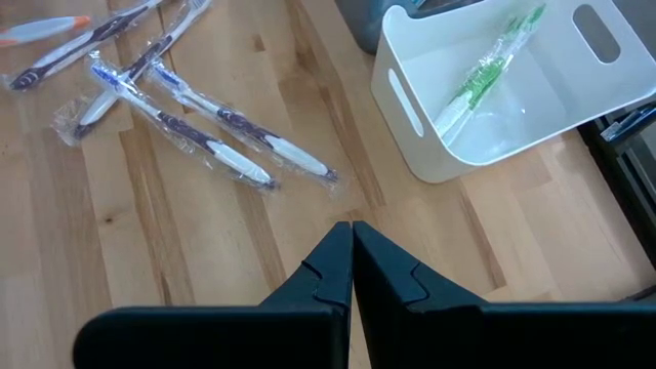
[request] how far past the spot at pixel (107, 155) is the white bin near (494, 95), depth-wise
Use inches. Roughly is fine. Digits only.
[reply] 2
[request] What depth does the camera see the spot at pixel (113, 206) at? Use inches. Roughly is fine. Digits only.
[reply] 11
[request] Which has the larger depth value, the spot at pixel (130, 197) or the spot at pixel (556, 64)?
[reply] spot at pixel (556, 64)
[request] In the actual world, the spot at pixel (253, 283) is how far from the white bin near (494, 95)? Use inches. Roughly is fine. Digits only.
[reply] 11
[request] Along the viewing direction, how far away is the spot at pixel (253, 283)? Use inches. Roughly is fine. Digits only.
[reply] 10
